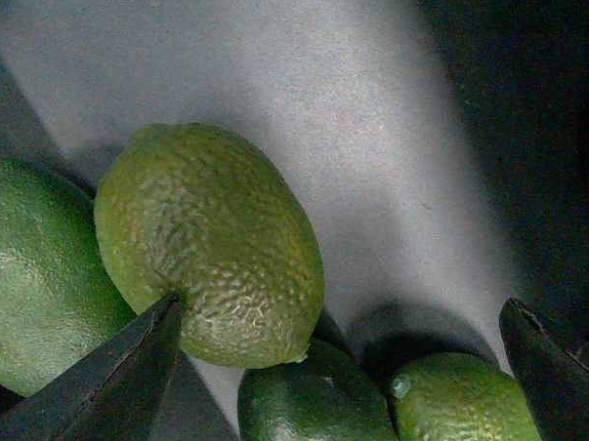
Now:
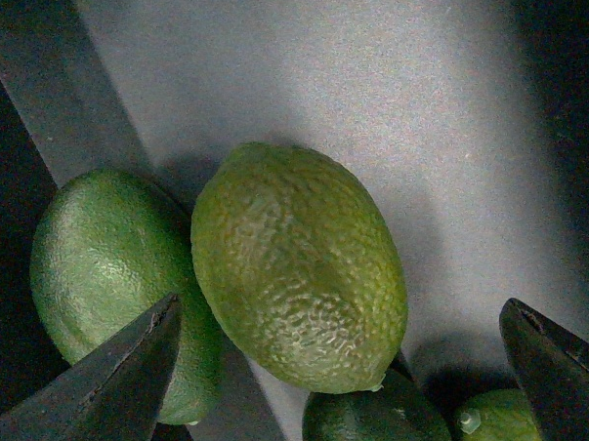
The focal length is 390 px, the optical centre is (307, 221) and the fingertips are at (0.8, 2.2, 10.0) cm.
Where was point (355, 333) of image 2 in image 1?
[258, 300]
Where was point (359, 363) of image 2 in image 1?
[270, 331]
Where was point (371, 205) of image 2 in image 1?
[272, 175]
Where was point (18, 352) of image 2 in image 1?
out of view
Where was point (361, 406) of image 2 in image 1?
[290, 378]
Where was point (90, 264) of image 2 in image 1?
out of view
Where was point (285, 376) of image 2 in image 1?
[197, 352]
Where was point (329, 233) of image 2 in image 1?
[222, 202]
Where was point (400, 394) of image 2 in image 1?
[329, 363]
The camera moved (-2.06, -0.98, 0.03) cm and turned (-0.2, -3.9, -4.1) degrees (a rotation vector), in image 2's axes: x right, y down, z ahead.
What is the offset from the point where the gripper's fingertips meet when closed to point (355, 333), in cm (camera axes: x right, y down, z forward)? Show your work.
Same point in image 1: (258, 300)
Lens distortion: small
Without the rotation = (258, 300) rotated by (0.2, 3.9, 4.1) degrees = (279, 295)
Shift in x = 279 − 355 = -76 px
Pixels from centre = 279 − 307 = -28 px
Depth = (focal length × move right − pixels from centre × move ahead) ÷ shift = (390 × (-2.06) − (-28) × 0.03) ÷ (-76) = (-803.4 − (-0.84)) ÷ (-76) = -802.56 ÷ (-76) = 10.6 cm
Right of the camera = (x − centre x) × depth ÷ focal length = (355 − 307) × 10.6 ÷ 390 = 1.3 cm
Down from the camera = (y − centre y) × depth ÷ focal length = (333 − 221) × 10.6 ÷ 390 = 3.0 cm
Offset = (right, down, depth) − fingertips = (1.3, 3.0, 10.6) − (0.8, 2.2, 10.0) = (0.5, 0.8, 0.6) cm
Between the fingers? yes
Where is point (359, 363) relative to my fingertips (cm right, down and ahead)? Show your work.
Same point in image 1: (270, 331)
Lens distortion: small
Without the rotation = (270, 331) rotated by (0.2, 3.9, 4.1) degrees = (289, 327)
Shift in x = 289 − 359 = -70 px
Pixels from centre = 289 − 307 = -18 px
Depth = (focal length × move right − pixels from centre × move ahead) ÷ shift = (390 × (-2.06) − (-18) × 0.03) ÷ (-70) = (-803.4 − (-0.54)) ÷ (-70) = -802.86 ÷ (-70) = 11.5 cm
Right of the camera = (x − centre x) × depth ÷ focal length = (359 − 307) × 11.5 ÷ 390 = 1.5 cm
Down from the camera = (y − centre y) × depth ÷ focal length = (363 − 221) × 11.5 ÷ 390 = 4.2 cm
Offset = (right, down, depth) − fingertips = (1.5, 4.2, 11.5) − (0.8, 2.2, 10.0) = (0.7, 2.0, 1.5) cm
Between the fingers? no
